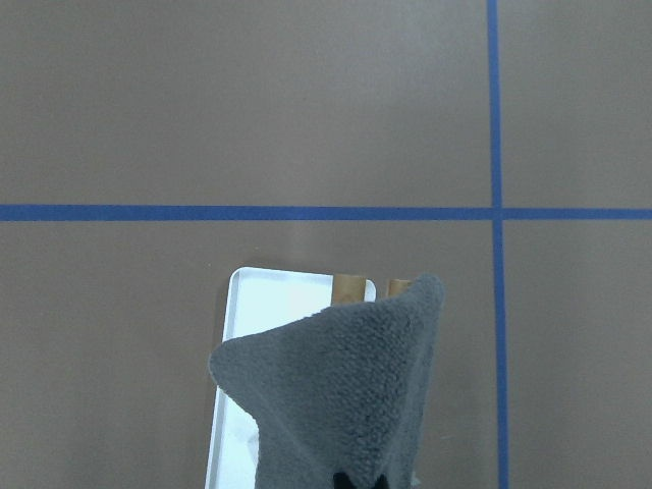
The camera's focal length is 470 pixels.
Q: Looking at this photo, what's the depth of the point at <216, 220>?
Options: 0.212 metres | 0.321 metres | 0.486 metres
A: 0.321 metres
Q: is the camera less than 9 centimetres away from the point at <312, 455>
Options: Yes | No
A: No
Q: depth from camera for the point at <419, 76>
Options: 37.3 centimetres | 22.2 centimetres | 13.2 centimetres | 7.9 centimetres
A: 37.3 centimetres
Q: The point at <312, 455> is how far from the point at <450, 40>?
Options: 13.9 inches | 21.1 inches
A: 13.9 inches
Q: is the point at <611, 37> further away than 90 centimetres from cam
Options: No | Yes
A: No
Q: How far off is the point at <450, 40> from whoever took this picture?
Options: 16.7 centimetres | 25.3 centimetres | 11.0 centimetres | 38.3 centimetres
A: 38.3 centimetres
